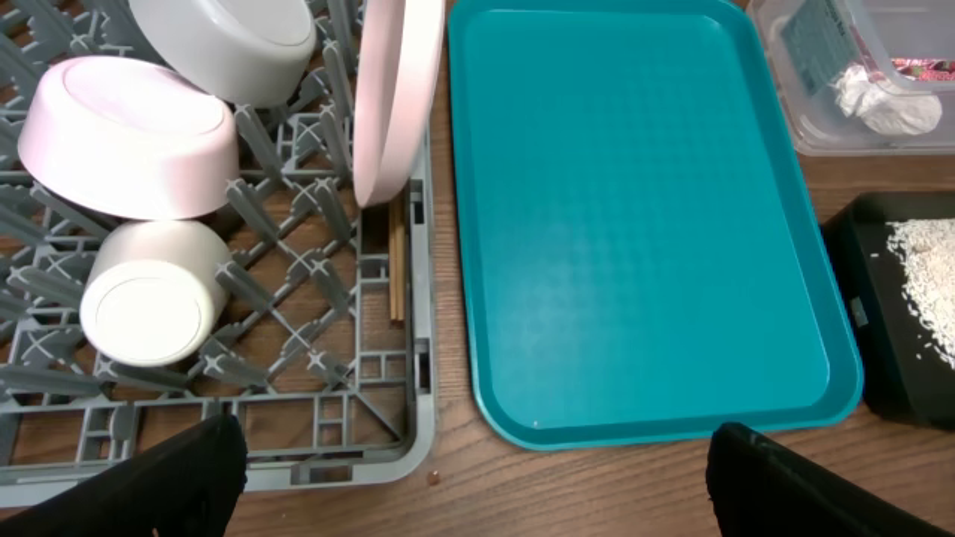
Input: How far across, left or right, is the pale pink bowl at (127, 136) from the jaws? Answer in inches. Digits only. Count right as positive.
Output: -7.5
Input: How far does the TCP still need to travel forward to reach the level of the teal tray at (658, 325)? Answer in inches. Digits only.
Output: 9.9
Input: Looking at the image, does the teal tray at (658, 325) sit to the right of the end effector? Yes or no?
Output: yes
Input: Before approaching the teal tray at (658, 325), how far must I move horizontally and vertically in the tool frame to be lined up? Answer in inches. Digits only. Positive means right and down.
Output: [5.5, 5.3]
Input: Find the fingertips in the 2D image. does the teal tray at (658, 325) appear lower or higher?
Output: higher
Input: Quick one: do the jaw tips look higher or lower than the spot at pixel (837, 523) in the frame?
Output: higher
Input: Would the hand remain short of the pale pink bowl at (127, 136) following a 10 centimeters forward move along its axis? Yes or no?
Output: yes
